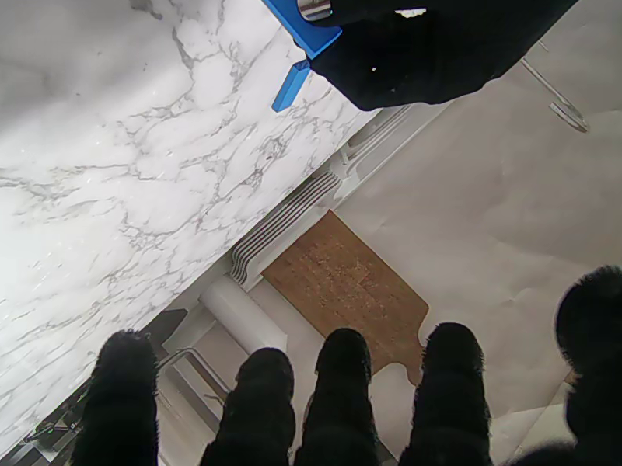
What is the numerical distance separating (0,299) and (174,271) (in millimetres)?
257

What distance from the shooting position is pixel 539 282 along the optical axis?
748mm

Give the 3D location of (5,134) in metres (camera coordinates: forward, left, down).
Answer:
(0.159, 0.112, -0.036)

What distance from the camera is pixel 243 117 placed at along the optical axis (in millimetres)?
318

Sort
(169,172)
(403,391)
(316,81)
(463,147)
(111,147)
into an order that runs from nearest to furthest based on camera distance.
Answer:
(111,147), (169,172), (316,81), (403,391), (463,147)

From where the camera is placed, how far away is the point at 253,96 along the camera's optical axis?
30.3 cm

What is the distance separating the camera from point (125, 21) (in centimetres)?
16.1

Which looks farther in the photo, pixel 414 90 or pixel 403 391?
pixel 403 391

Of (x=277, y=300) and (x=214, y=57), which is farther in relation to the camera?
(x=277, y=300)

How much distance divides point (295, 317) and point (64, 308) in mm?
406

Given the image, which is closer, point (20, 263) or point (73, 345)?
point (20, 263)

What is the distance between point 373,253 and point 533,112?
45.5 centimetres

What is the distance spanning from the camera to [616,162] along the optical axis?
831 mm

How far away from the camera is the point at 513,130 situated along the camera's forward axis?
82.1 cm

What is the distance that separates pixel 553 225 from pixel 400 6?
734 mm

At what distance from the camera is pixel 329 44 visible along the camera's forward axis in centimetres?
20.8

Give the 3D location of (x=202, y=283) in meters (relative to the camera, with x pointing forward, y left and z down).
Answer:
(0.699, 0.175, 0.081)

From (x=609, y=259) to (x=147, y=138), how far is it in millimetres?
852

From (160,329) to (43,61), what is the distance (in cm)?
59.3

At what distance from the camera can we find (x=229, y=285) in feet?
2.302

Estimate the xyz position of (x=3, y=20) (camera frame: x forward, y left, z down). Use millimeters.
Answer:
(126, 90, -63)

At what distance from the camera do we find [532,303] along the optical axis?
73.7 cm

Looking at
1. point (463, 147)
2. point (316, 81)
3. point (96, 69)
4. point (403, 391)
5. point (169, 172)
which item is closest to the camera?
point (96, 69)
